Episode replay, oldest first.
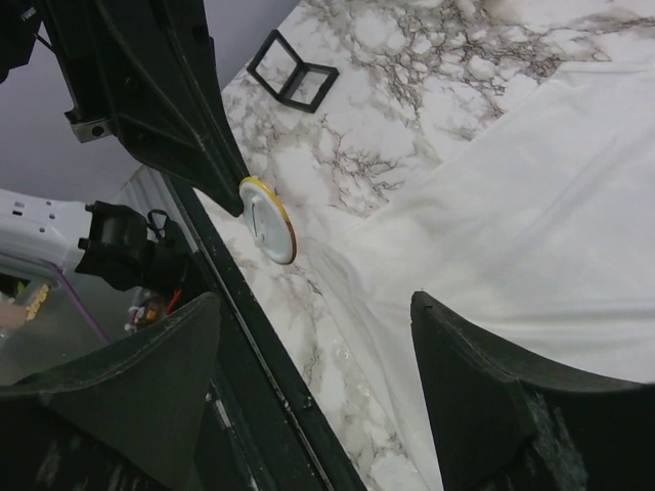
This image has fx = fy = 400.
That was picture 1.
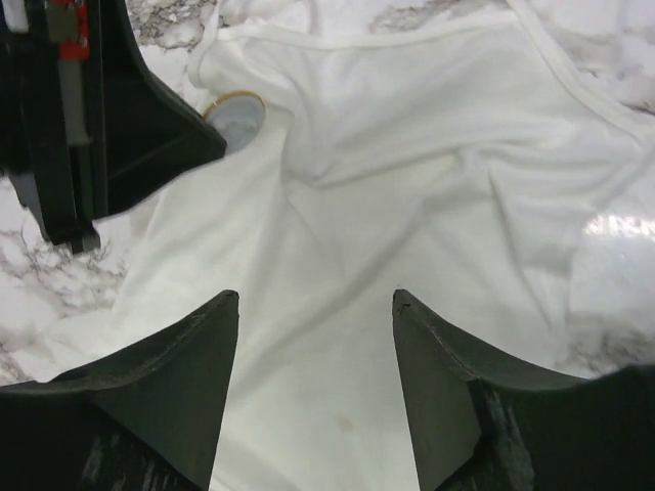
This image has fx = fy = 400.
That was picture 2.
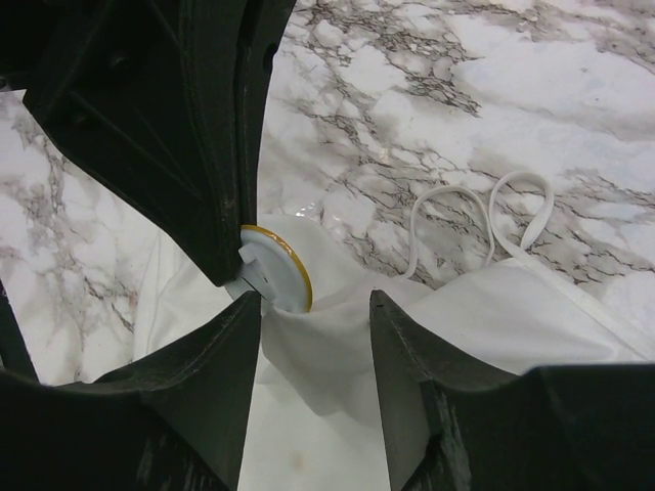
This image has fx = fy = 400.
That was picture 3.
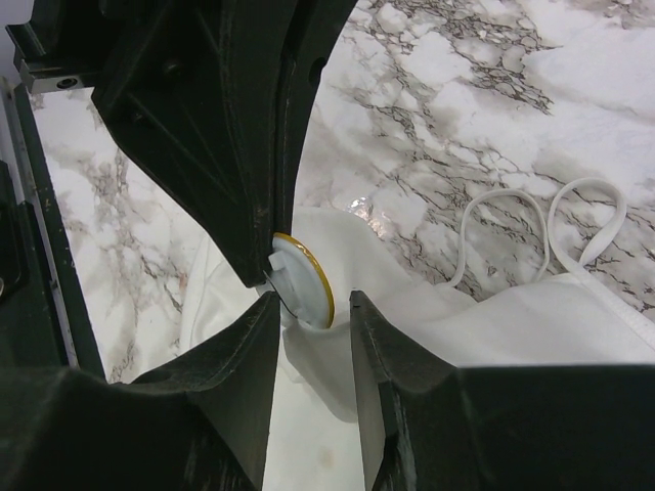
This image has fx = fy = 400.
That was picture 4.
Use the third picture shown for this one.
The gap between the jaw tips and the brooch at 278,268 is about 1.8 centimeters.
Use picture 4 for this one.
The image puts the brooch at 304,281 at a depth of 13.9 centimeters.
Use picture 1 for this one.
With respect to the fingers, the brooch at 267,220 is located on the left.
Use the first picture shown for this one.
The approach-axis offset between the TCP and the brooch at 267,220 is 4.3 centimeters.
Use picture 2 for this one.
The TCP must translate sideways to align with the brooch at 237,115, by 4.3 centimeters to the left.
